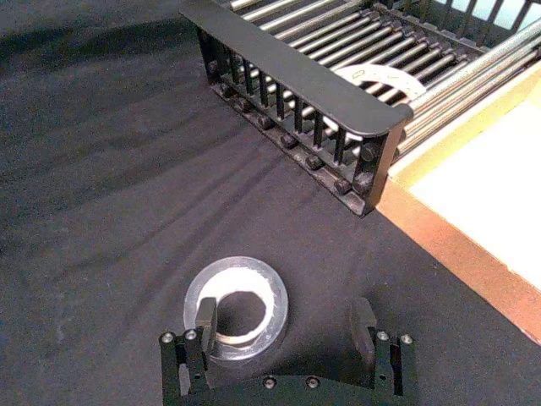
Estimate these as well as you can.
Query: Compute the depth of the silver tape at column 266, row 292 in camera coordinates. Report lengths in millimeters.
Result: 191 millimetres
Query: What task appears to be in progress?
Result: Apparently picking up a roll of tape.
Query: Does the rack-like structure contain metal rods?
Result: Yes, the structure has several metal rods.
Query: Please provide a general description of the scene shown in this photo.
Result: A black two-fingered gripper is positioned over a dark cloth surface, with a roll of tape near its left finger. Towards the upper right is a black-framed rack with rows of metal rods and a white ring-shaped item within it. Beside the rack, at the right edge, is part of a light brown-edged object with a bright white interior.
